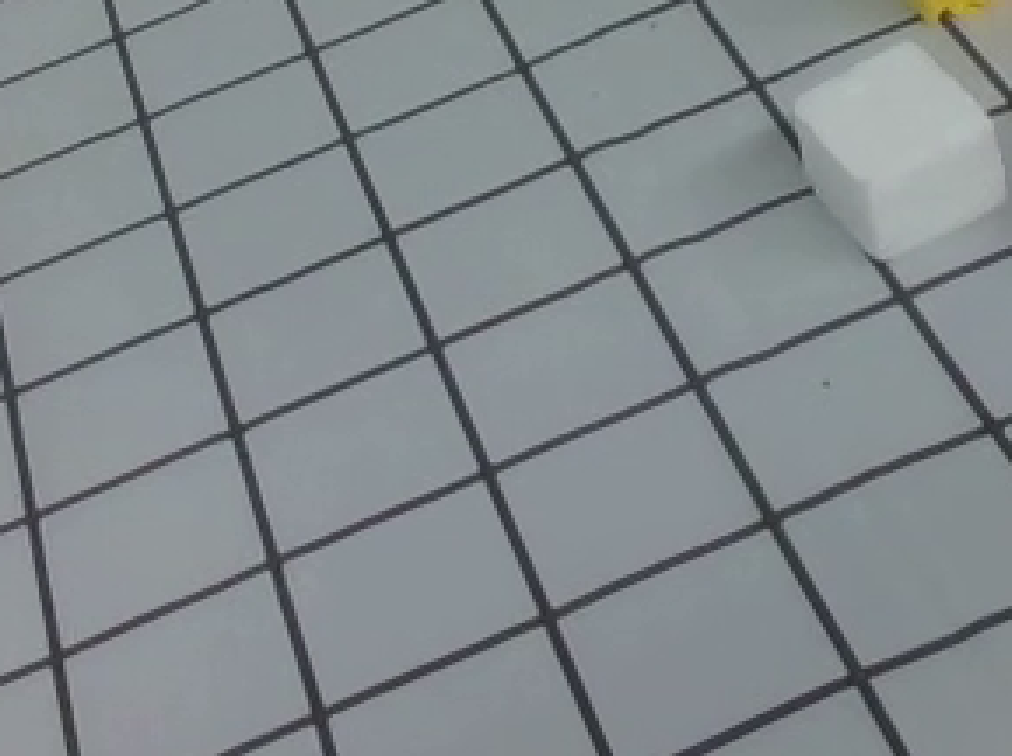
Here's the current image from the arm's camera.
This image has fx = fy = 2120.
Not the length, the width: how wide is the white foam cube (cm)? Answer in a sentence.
From the image, the width of the white foam cube is estimated at 4.0 cm.

